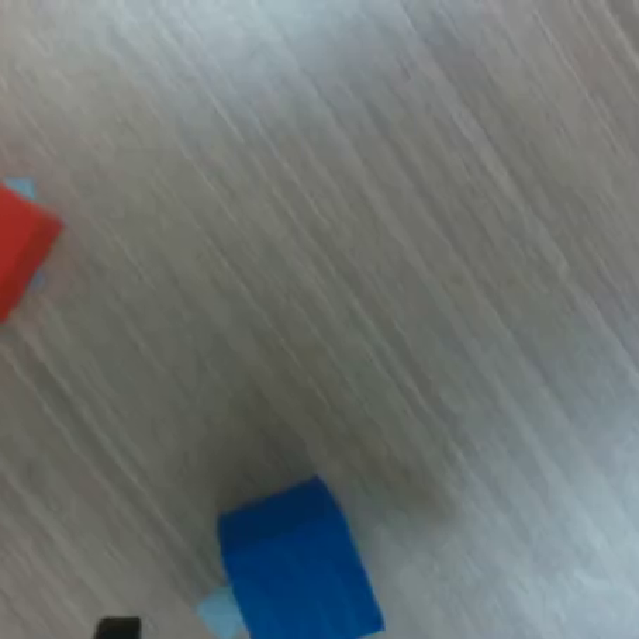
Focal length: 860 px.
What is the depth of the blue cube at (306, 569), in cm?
16.1
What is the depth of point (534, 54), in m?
0.182
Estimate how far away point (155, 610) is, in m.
0.192
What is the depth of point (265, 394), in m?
0.188
